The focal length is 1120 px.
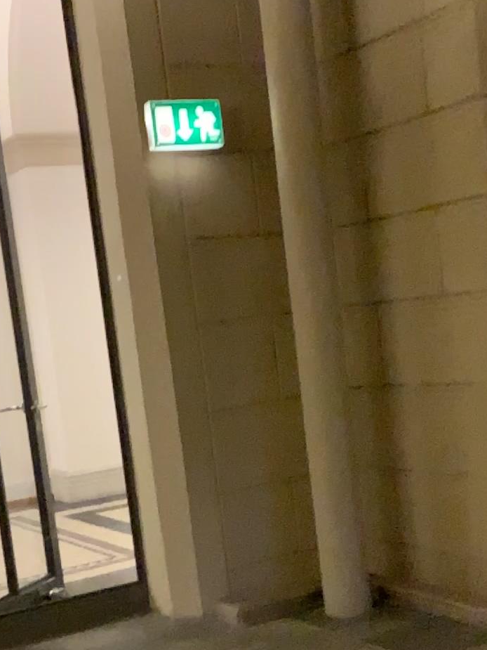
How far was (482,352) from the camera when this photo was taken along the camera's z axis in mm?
4860

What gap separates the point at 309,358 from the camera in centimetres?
493

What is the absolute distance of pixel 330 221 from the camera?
4.95m

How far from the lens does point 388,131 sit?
16.4 feet

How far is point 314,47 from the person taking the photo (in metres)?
4.97

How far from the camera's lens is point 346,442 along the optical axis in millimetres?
4980

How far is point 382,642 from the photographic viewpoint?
4.59 metres
